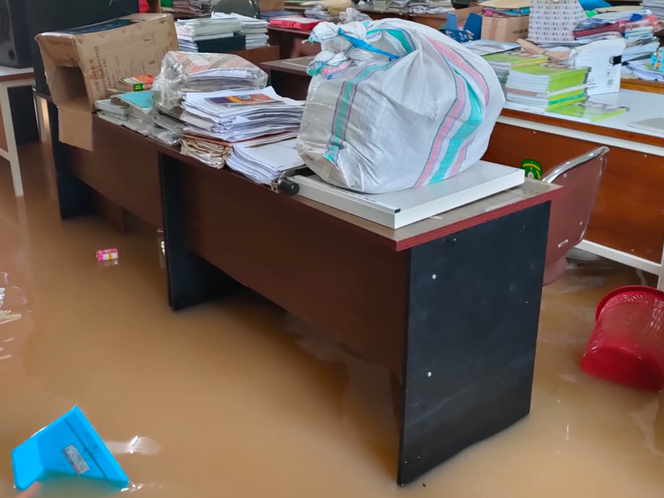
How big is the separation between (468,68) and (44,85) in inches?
85.5

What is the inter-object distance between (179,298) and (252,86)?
31.4 inches

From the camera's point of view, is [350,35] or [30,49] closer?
[350,35]

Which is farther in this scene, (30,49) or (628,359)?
(30,49)

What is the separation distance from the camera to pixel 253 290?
2.49 m

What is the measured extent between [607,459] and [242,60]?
1582 millimetres

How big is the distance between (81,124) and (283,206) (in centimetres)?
118

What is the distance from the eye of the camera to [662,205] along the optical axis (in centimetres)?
220

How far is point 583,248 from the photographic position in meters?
2.42

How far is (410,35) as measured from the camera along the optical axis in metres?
1.46

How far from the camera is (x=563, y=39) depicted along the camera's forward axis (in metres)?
2.91

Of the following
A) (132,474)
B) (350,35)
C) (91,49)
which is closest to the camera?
(350,35)

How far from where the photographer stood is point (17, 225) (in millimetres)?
3218

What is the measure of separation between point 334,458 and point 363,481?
0.35 ft

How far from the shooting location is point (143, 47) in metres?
2.75

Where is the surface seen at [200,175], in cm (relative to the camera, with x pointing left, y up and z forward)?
(43, 24, 223)

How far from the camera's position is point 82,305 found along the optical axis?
2518 mm

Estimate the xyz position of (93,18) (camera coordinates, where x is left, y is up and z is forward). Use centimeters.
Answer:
(110, 106, 309)

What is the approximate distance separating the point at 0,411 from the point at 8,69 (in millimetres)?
2117

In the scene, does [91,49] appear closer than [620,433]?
No

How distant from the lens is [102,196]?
3.24 metres

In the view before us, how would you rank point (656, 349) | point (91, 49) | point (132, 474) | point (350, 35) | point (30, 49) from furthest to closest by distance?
point (30, 49) → point (91, 49) → point (656, 349) → point (132, 474) → point (350, 35)

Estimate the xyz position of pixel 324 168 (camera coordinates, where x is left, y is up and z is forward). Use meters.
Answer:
(0.02, 0.18, 1.58)
